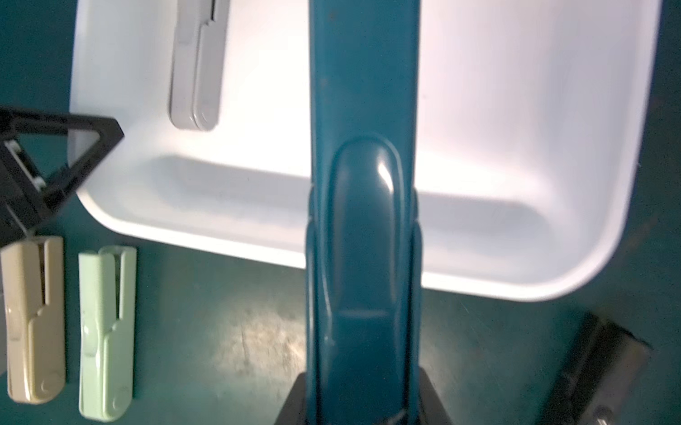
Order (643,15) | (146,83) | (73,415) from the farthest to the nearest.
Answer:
(73,415), (146,83), (643,15)

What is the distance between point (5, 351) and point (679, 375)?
1.934 ft

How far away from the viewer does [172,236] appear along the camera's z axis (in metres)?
0.195

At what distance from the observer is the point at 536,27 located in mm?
235

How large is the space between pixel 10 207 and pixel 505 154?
31.0 centimetres

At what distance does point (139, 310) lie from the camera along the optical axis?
285 millimetres

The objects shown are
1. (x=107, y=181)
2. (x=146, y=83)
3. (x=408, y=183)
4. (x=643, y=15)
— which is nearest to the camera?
(x=408, y=183)

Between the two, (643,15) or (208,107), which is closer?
(643,15)

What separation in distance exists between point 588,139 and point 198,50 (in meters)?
0.278

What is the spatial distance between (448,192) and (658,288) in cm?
16.9

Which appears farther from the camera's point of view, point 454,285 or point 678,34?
point 678,34

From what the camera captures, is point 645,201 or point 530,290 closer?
point 530,290

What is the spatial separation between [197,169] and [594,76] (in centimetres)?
29.8

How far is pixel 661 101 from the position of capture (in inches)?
8.89

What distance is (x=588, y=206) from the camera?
0.186 metres

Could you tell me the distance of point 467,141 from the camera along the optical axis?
24.0cm

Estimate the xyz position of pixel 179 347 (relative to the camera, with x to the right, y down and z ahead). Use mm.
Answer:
(-149, 117, 278)

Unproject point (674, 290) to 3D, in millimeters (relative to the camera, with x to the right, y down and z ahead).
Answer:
(250, 55, 222)

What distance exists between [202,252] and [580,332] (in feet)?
1.044

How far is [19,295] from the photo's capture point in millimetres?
263

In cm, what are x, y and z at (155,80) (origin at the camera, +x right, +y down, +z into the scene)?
(-14.6, -9.7, 24.7)

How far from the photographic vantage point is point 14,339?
26.6cm

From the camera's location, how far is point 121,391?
27.0 centimetres
